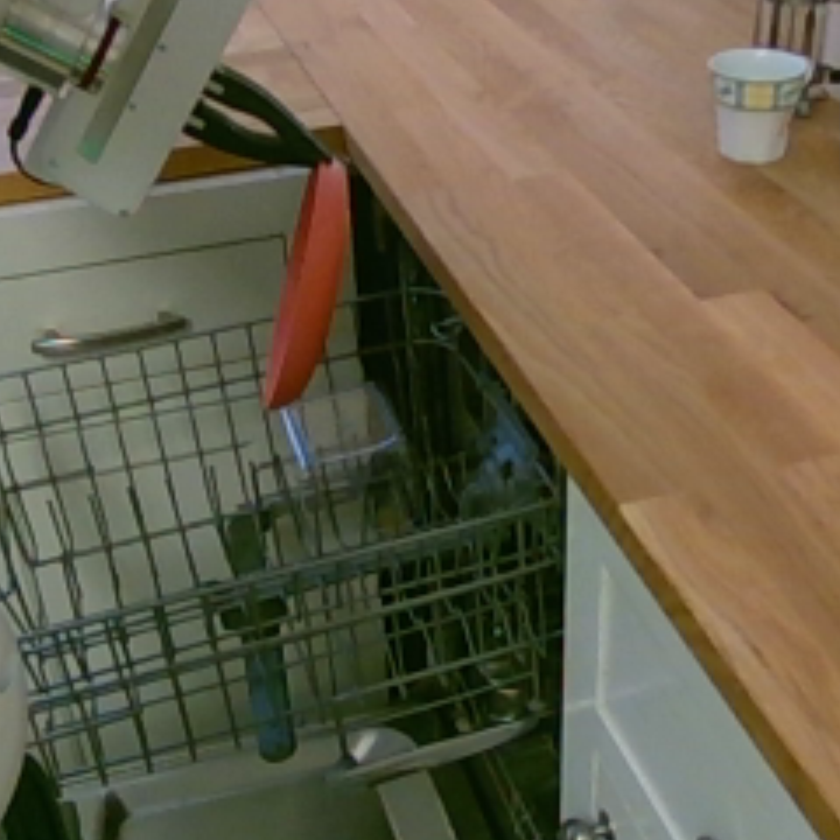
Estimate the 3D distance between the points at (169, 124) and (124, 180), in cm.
5.1
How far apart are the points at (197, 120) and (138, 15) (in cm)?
8.0
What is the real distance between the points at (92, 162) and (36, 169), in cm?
4.2
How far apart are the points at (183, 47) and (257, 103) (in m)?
0.062
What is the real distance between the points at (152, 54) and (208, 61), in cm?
3.5
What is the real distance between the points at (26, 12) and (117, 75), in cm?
7.4
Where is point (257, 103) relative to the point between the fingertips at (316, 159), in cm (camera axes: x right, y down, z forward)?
-3.4, -3.0, -4.1
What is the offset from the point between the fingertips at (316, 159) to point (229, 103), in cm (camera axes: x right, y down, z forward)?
-5.2, -3.0, -4.5
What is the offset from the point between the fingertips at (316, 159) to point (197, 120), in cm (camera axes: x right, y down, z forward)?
-7.4, -1.8, -4.3
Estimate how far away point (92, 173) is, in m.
0.923
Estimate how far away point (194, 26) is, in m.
0.884
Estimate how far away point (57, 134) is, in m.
0.904
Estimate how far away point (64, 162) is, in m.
0.915
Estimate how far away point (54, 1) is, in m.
0.837
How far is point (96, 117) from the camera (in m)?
0.906
